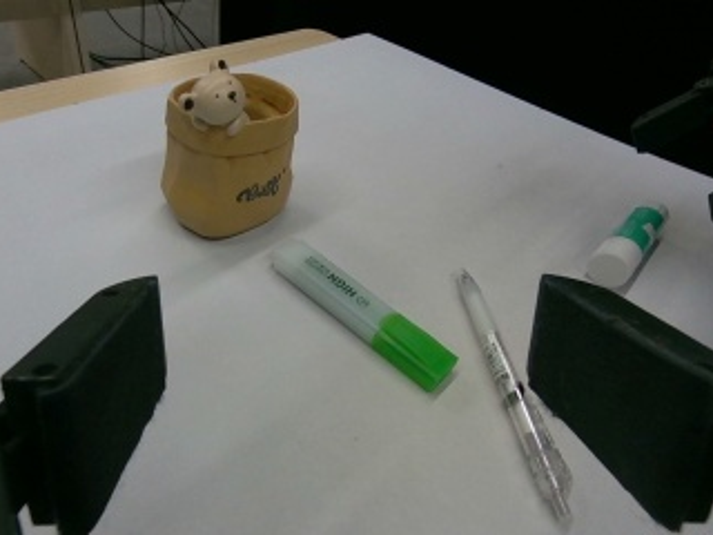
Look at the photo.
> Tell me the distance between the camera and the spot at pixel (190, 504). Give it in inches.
7.3
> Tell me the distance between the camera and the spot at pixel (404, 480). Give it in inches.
8.4
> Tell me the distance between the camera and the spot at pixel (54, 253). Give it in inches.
10.4
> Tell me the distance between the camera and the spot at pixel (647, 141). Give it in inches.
13.5
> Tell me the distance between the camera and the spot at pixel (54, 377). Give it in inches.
2.4
